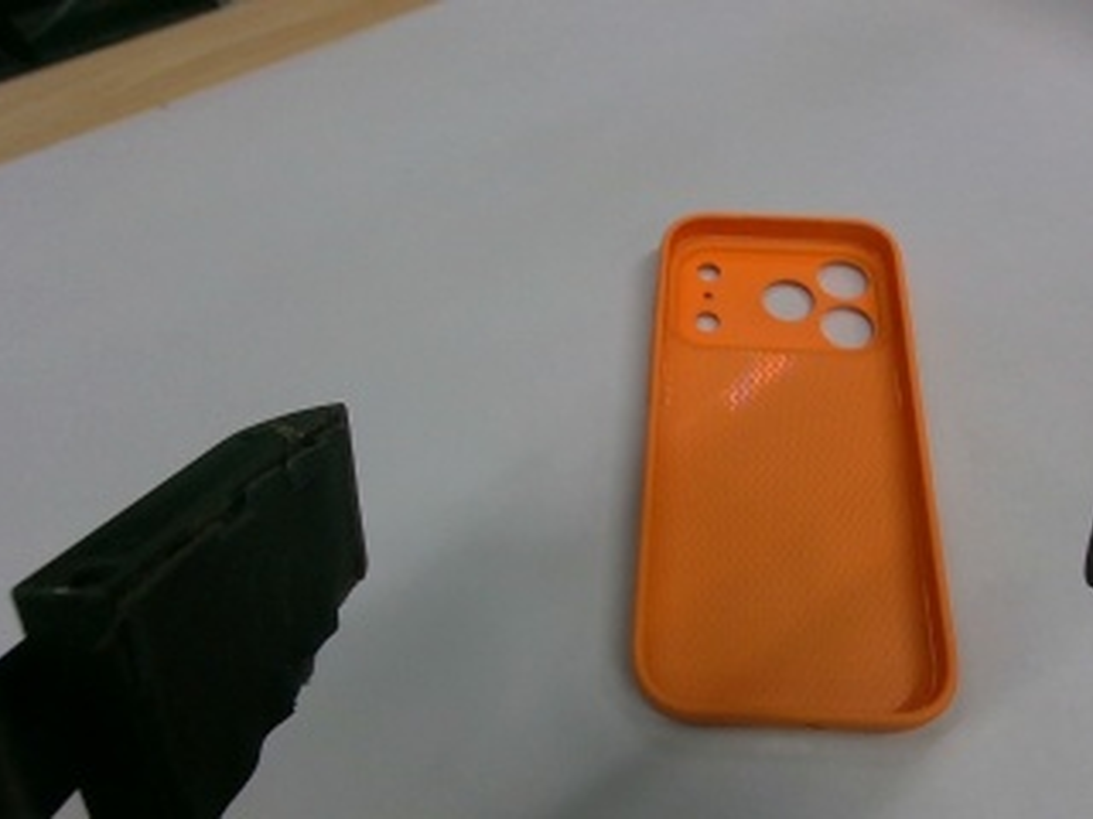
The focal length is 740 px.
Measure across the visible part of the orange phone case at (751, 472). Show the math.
Actual size ~ 7.6 cm
Endpoints: (647, 472), (927, 472)
Apparent size = 927 - 647 = 280 px
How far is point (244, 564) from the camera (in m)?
0.065
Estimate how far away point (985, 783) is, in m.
0.162
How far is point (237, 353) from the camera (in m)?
0.225
